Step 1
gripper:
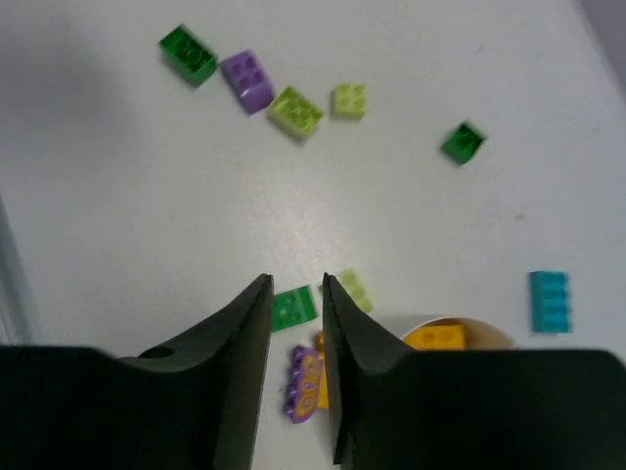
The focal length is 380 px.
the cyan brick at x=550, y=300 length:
6.3 centimetres.
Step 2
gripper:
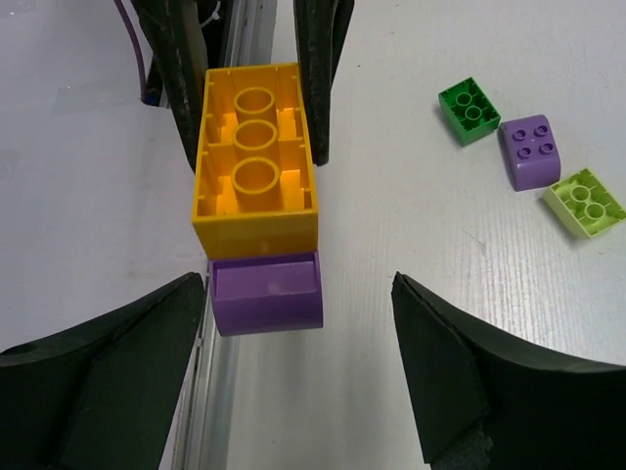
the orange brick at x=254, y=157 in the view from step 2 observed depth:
11.0 centimetres.
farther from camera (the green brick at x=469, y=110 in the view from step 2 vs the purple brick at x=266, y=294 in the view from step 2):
The green brick.
